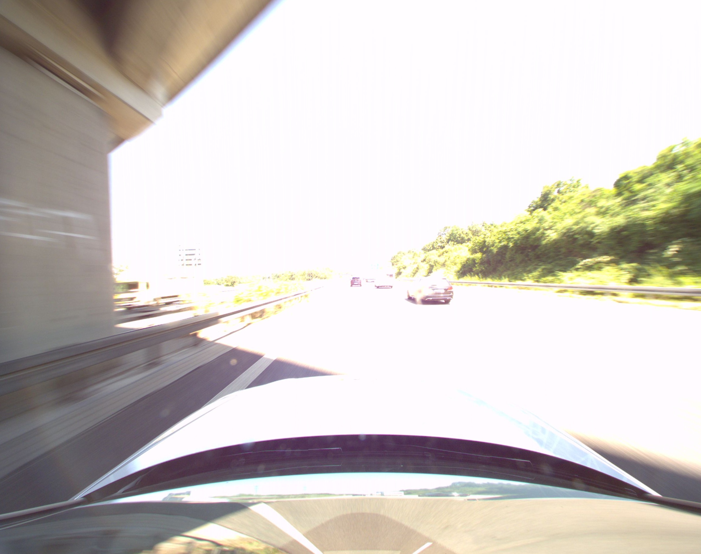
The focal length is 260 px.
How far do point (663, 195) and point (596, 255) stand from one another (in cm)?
515

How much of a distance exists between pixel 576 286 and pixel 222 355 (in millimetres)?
19068

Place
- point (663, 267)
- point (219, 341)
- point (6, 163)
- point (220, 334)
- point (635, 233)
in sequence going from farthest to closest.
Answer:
point (635, 233) > point (663, 267) > point (220, 334) > point (219, 341) > point (6, 163)

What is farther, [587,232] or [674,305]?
[587,232]

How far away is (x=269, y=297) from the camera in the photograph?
33.2 ft

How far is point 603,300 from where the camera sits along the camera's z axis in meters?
13.3

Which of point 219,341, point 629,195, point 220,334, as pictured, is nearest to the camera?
point 219,341

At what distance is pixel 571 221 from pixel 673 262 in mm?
8722

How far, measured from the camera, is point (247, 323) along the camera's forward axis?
28.2 feet

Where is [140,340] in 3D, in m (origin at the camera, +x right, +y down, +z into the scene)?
(-3.37, 1.01, 4.11)

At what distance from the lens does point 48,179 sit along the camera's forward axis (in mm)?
3710

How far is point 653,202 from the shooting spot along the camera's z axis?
54.5ft

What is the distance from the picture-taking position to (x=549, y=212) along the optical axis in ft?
94.2

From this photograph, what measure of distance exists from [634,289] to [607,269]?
6266mm

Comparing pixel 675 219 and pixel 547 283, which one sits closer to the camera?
pixel 675 219

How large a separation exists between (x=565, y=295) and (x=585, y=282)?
2586mm

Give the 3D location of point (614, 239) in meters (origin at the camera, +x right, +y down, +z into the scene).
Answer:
(18.42, -2.51, 18.66)

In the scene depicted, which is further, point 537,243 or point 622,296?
point 537,243

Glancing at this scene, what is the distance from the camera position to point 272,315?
10689 millimetres

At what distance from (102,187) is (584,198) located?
33215 mm

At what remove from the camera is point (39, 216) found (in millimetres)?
3567

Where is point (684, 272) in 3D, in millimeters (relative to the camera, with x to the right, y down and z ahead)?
(16442, -150, 13094)

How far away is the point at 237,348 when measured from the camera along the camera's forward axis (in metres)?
5.81
